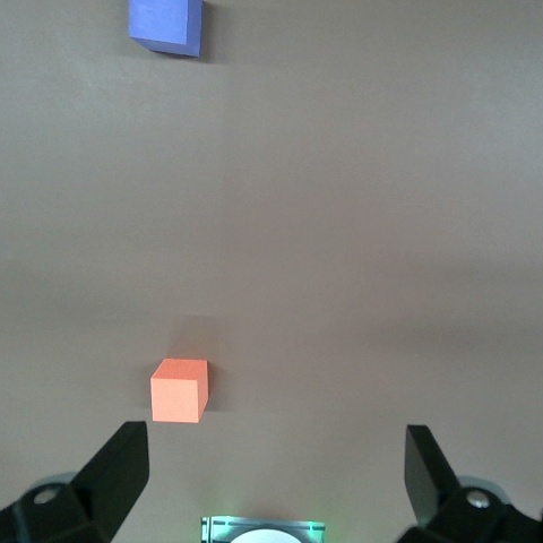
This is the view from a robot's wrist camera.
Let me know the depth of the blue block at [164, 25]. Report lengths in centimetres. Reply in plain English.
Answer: The camera is separated from the blue block at [164, 25] by 44.7cm.
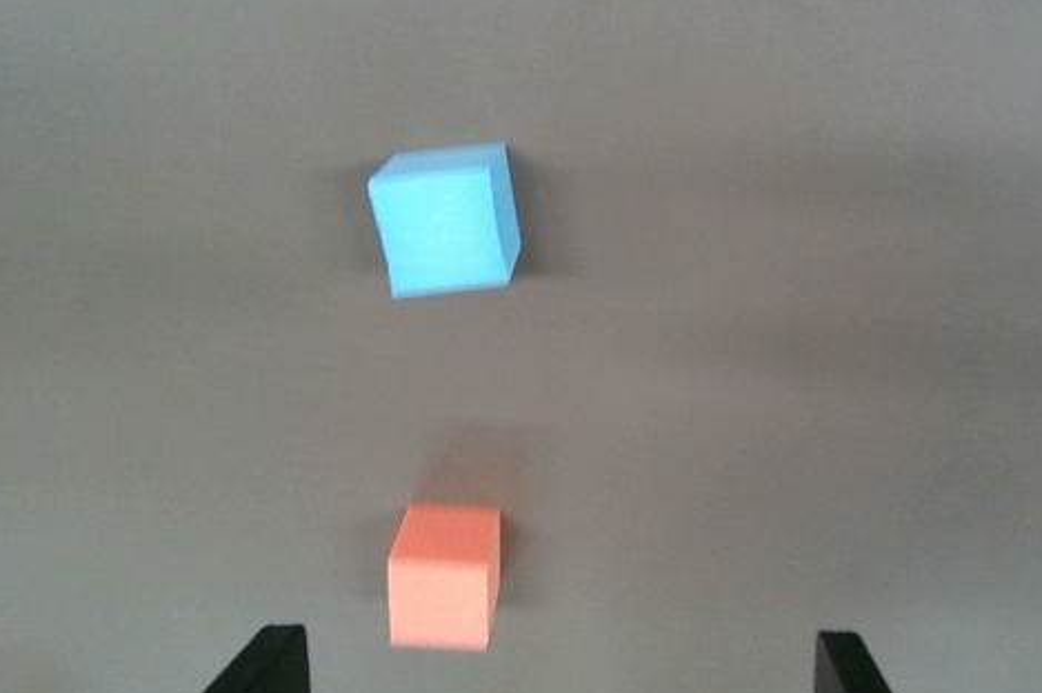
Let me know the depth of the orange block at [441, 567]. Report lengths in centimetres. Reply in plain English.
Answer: The camera is separated from the orange block at [441, 567] by 51.1cm.
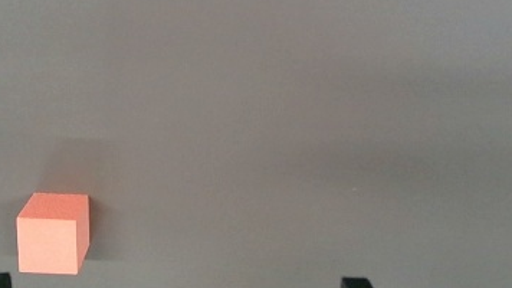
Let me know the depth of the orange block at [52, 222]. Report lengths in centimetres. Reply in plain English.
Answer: The camera is separated from the orange block at [52, 222] by 55.6cm.
